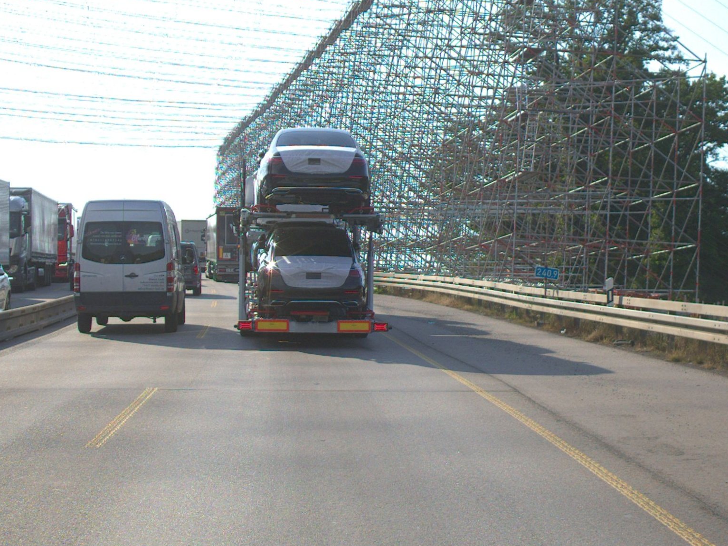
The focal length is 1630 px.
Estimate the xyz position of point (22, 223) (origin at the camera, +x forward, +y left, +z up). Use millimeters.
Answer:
(55801, 11762, 1690)

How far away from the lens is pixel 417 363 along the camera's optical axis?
23704mm

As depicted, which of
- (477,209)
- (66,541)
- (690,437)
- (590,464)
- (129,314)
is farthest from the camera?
(477,209)

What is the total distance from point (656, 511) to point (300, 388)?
9215mm

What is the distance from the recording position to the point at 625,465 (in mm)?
11916

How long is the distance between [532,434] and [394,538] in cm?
531

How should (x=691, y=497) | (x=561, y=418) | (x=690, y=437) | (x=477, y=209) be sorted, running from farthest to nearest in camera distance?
(x=477, y=209), (x=561, y=418), (x=690, y=437), (x=691, y=497)

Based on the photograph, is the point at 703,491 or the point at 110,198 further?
the point at 110,198

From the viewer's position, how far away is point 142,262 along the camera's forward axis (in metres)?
30.8

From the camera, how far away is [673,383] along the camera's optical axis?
2009 centimetres

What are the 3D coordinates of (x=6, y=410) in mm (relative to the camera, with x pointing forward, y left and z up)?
(15659, 3445, -1320)

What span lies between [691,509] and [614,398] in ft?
26.2

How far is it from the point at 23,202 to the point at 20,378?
121 ft

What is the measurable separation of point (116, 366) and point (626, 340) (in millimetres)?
11552

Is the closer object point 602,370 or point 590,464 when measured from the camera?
point 590,464

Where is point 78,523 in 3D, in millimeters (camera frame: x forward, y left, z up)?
(9377, 1648, -1437)

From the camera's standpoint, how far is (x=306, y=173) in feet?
87.9

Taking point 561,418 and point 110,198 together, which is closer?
point 561,418

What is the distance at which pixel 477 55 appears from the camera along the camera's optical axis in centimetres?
6540

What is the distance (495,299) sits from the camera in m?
49.2

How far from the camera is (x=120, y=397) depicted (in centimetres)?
1717

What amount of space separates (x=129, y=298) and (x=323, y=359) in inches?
291

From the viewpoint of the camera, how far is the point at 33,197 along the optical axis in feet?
204
